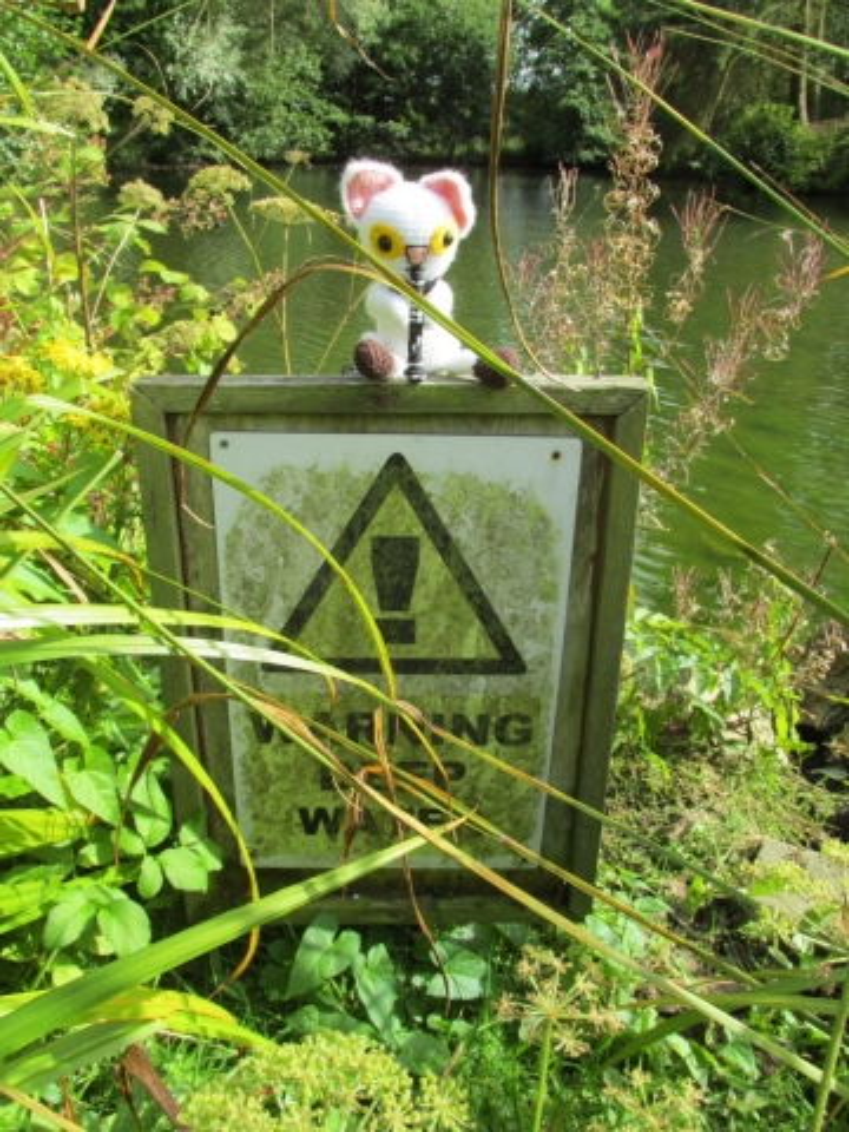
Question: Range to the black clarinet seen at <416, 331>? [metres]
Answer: 1.22 m

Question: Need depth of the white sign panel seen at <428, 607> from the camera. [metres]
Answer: 1.24 m

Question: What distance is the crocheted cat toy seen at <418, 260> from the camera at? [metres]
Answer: 1.25 m

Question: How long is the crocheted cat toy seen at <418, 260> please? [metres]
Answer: 0.18 m

